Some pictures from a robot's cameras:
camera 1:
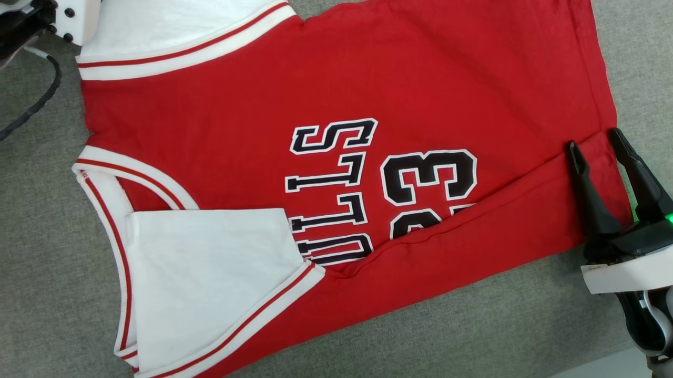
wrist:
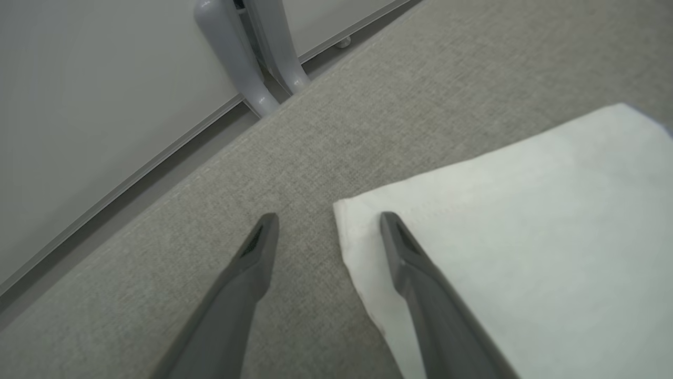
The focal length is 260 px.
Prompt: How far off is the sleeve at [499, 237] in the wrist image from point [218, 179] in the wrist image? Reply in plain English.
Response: About 12.5 centimetres.

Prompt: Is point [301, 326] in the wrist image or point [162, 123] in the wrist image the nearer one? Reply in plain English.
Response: It's point [301, 326] in the wrist image.

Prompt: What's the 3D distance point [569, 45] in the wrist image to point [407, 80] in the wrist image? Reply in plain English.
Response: Roughly 8.7 centimetres in a straight line.

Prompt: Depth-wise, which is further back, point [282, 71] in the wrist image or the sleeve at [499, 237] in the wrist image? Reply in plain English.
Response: Point [282, 71] in the wrist image sits farther back.

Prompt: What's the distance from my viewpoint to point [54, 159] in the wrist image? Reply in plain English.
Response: Roughly 30.3 centimetres.

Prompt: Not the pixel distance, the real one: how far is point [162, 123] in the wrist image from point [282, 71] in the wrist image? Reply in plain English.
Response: Roughly 21.6 centimetres.

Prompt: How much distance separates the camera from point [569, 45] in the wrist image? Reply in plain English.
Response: Looks like 12.5 centimetres.

